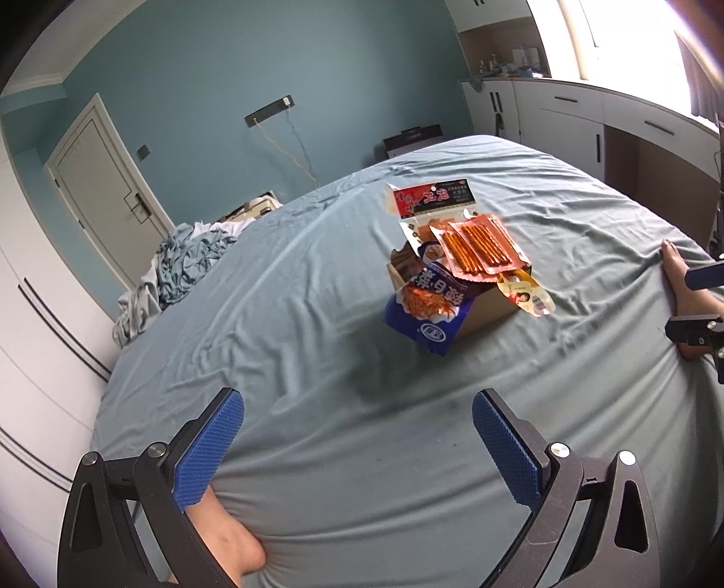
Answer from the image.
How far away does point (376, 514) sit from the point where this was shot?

approximately 25.2 centimeters

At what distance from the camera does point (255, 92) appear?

approximately 134.6 centimeters

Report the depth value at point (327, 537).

approximately 24.5 centimeters

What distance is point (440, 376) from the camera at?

approximately 35.0 centimeters

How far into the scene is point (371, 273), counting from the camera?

approximately 54.9 centimeters

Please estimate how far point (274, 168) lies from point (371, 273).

approximately 161.2 centimeters

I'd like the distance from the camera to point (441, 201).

approximately 41.2 centimeters

